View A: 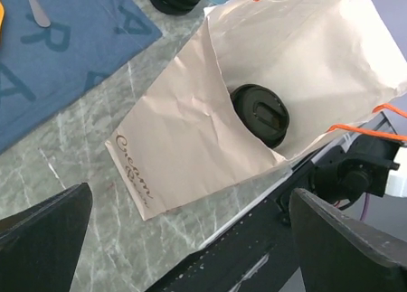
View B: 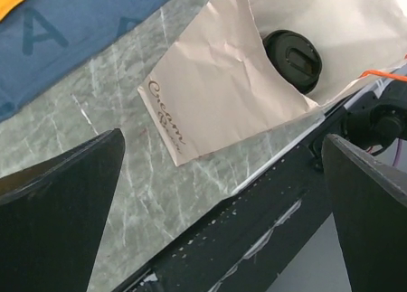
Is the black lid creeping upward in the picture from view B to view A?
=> no
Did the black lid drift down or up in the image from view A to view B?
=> up
